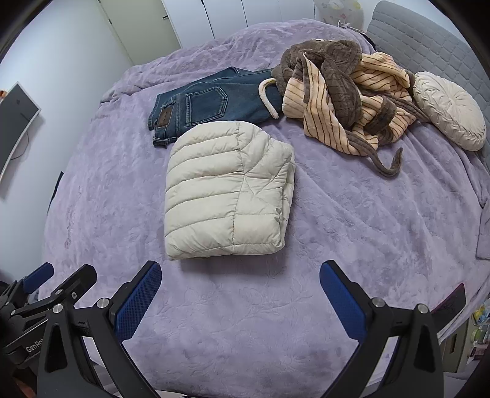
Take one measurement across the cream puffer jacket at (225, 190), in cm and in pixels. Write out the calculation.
Physical size ~ 25.3 cm
Endpoints: (166, 190), (293, 190)
Size in the image = 293 - 166 = 127 px
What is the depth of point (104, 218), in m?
0.453
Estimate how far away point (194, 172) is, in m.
0.343
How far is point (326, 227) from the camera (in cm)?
33.4
